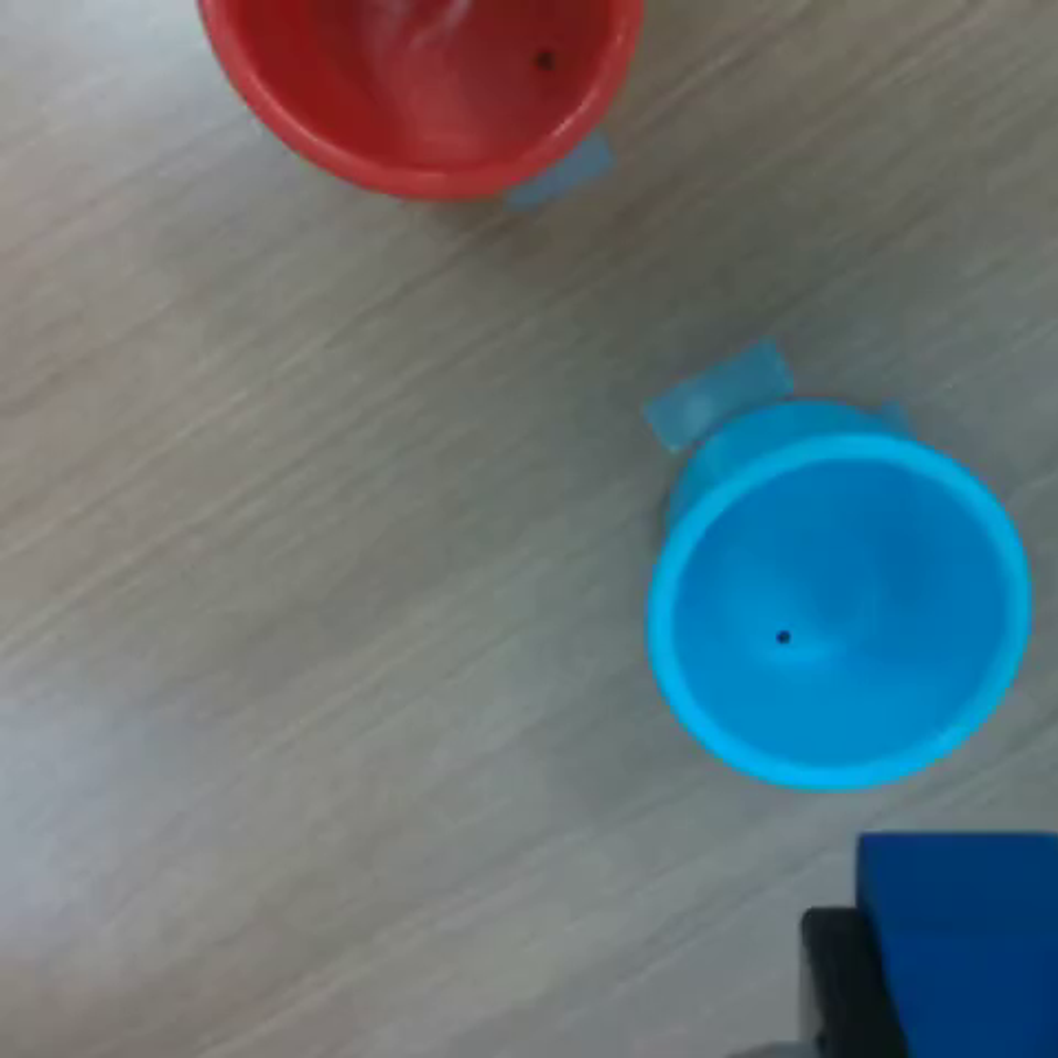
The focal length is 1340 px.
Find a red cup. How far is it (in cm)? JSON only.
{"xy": [413, 98], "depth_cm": 36.1}
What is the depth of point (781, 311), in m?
0.395
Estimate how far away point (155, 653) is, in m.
0.413
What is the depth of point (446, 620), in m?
0.417
